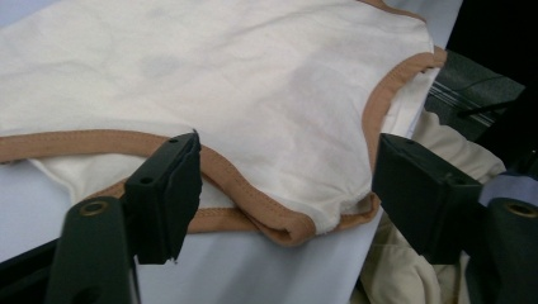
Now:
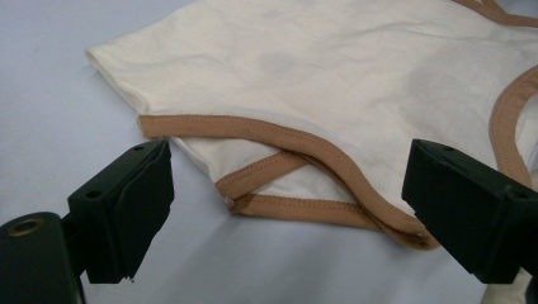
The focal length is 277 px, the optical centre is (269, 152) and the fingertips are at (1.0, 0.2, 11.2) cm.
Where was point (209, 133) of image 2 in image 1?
[74, 151]
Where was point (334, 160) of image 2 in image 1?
[207, 163]
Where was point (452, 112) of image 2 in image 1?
[330, 104]
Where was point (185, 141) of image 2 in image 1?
[45, 162]
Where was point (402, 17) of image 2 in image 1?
[292, 11]
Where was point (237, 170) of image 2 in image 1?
[103, 189]
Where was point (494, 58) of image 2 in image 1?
[372, 51]
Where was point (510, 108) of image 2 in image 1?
[381, 100]
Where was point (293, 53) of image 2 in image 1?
[177, 55]
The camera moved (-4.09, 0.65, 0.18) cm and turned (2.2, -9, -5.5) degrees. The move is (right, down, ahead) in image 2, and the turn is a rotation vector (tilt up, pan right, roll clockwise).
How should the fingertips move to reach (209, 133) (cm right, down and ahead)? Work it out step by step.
Same point in image 1: (74, 151)
Lens distortion: small
With the camera's turn undone = (74, 151) rotated by (-2.2, 9, 5.5) degrees = (133, 146)
Disparity in x = 133 - 209 = -76 px
Pixels from centre = 133 - 269 = -136 px
Depth = (focal length × move right - pixels from centre × move ahead) / disparity = (277 × (-4.09) - (-136) × 0.18) / (-76) = (-1132.93 - (-24.48)) / (-76) = -1108.45 / (-76) = 14.6 cm
Right of the camera = (x - centre x) × depth / focal length = (209 - 269) × 14.6 / 277 = -3.2 cm
Down from the camera = (y - centre y) × depth / focal length = (133 - 152) × 14.6 / 277 = -1.0 cm
Offset = (right, down, depth) - fingertips = (-3.2, -1.0, 14.6) - (1.0, 0.2, 11.2) = (-4.2, -1.2, 3.4) cm
If I closed now, would that point be between the fingertips? no
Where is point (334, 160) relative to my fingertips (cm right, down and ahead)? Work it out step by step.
Same point in image 1: (207, 163)
Lens distortion: small
With the camera's turn undone = (207, 163) rotated by (-2.2, 9, 5.5) degrees = (250, 169)
Disparity in x = 250 - 334 = -84 px
Pixels from centre = 250 - 269 = -19 px
Depth = (focal length × move right - pixels from centre × move ahead) / disparity = (277 × (-4.09) - (-19) × 0.18) / (-84) = (-1132.93 - (-3.42)) / (-84) = -1129.51 / (-84) = 13.4 cm
Right of the camera = (x - centre x) × depth / focal length = (334 - 269) × 13.4 / 277 = 3.1 cm
Down from the camera = (y - centre y) × depth / focal length = (160 - 152) × 13.4 / 277 = 0.4 cm
Offset = (right, down, depth) - fingertips = (3.1, 0.4, 13.4) - (1.0, 0.2, 11.2) = (2.1, 0.2, 2.2) cm
If I closed now, would that point be between the fingertips? no
